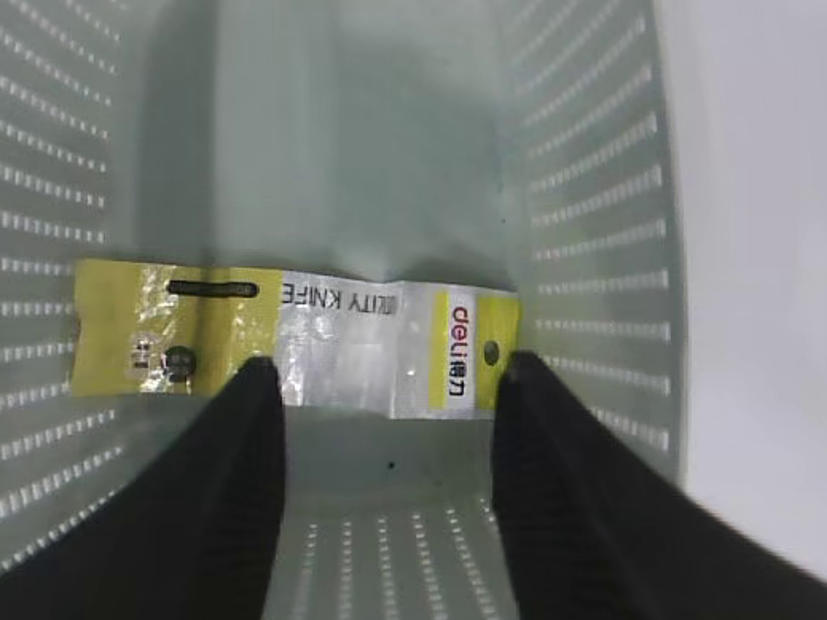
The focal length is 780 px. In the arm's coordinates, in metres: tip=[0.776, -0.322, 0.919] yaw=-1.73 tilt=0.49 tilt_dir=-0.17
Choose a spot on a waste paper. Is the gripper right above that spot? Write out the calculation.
Waste paper: pixel (297, 330)
Spot straight below the gripper: (376, 322)
Gap right in the image ≈ -0.023 m
Gap up in the image ≈ -0.003 m
Image right, in the arm's axes = (cos(yaw), sin(yaw)) = (cos(-1.73), sin(-1.73)) = (-0.159, -0.987)
Image up, in the arm's axes = (-sin(yaw), cos(yaw)) = (0.987, -0.159)
Move = gap right * image right + gap up * image up = -0.023 * (-0.159, -0.987) + (-0.003) * (0.987, -0.159) = (0.001, 0.023) m
Goal = tip + move = (0.776, -0.322) + (0.001, 0.023) = (0.777, -0.299) m
Length of the move = sqrt(0.001^2 + 0.023^2) = 0.023 m
Lined up (within 0.02 m)? 0.023 >= 0.02, so no
